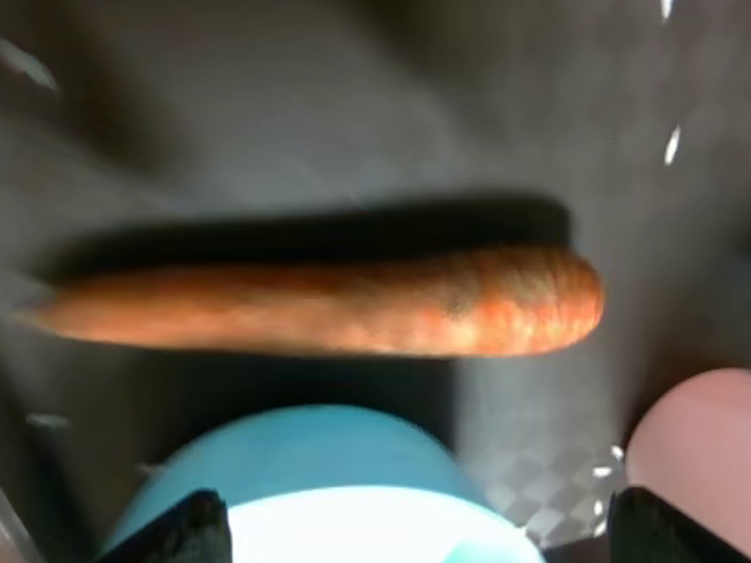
**Looking at this wrist-camera photo, should the end effector go up or down to be pointed right at the orange carrot at [506, 299]? Format: JSON**
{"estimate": "up"}

**The orange carrot at [506, 299]: still ahead of the fingertips after they advance 21 mm in the direction they face? Format: JSON**
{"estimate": true}

**Approach-axis distance from fingertips to the light blue bowl at [296, 453], please. Measure in mm. Format: JSON**
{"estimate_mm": 32}

